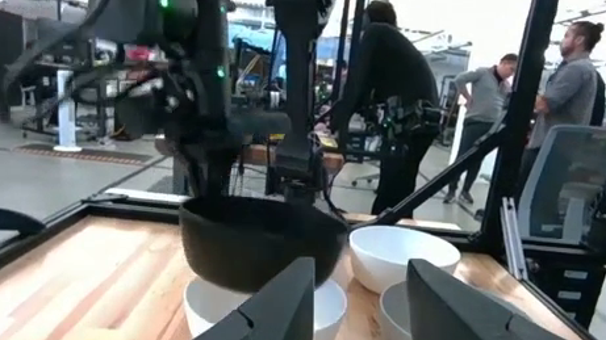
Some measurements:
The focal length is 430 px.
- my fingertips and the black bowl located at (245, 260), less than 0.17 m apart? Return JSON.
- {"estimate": false}
